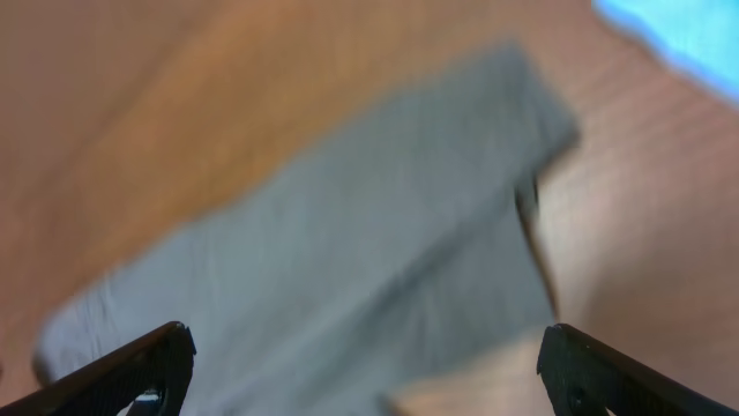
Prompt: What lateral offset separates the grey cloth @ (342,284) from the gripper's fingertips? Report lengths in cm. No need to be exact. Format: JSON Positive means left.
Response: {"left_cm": 2}

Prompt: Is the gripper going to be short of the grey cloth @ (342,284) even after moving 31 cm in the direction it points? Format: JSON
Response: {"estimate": false}

